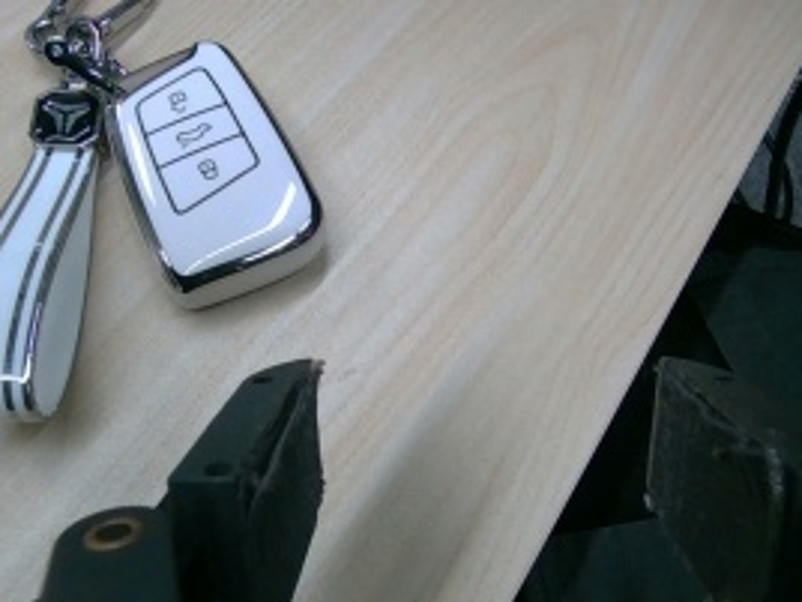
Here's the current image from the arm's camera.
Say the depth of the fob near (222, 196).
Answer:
14.9 centimetres
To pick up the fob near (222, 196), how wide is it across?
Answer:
3.7 centimetres
